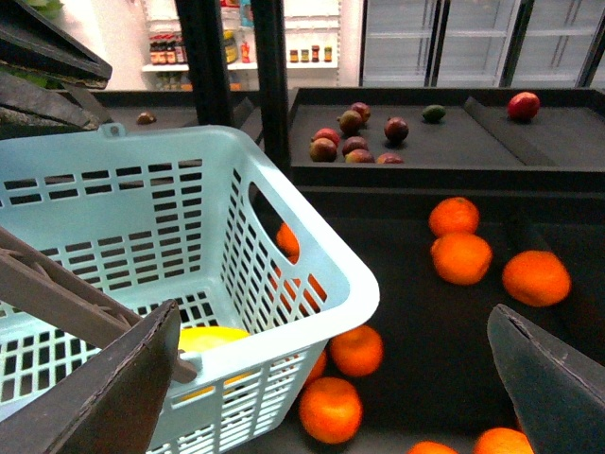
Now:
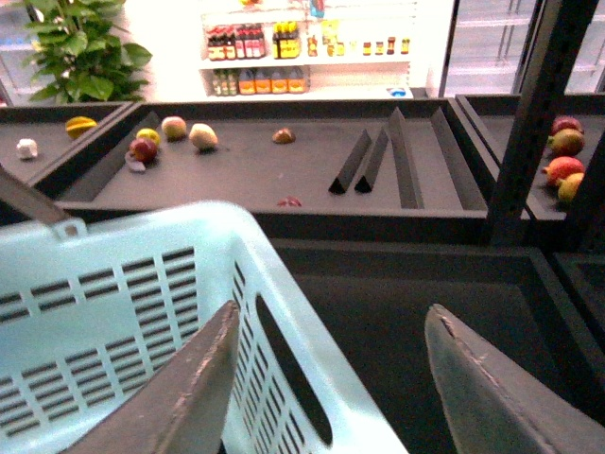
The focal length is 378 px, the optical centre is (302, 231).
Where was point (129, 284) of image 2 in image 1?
[152, 182]
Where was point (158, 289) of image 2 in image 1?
[173, 191]
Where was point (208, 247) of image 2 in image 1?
[213, 161]
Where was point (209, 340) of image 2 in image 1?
on the gripper
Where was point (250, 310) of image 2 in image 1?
[243, 201]
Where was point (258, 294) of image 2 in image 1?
[251, 182]
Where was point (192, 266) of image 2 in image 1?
[199, 175]
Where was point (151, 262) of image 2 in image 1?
[170, 167]
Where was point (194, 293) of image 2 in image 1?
[199, 200]
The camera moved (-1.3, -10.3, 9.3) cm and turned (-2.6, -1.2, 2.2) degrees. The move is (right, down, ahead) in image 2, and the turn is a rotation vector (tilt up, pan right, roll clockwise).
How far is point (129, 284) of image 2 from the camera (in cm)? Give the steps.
In image 1: (152, 182)
Lens distortion: small
Without the rotation = (152, 182) rotated by (2.6, 1.2, -2.2) degrees = (158, 171)
Parallax in y = 171 - 284 = -113 px
Pixels from centre = 171 - 231 = -60 px
Depth = (focal length · move down - pixels from centre · move ahead) / parallax = (378 · (-10.3) - (-60) · 9.3) / (-113) = (-3893.4 - (-558)) / (-113) = -3335.4 / (-113) = 29.5 cm
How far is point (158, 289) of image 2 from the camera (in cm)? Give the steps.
In image 1: (173, 191)
Lens distortion: small
Without the rotation = (173, 191) rotated by (2.6, 1.2, -2.2) degrees = (179, 179)
Parallax in y = 179 - 289 = -110 px
Pixels from centre = 179 - 231 = -52 px
Depth = (focal length · move down - pixels from centre · move ahead) / parallax = (378 · (-10.3) - (-52) · 9.3) / (-110) = (-3893.4 - (-483.6)) / (-110) = -3409.8 / (-110) = 31.0 cm
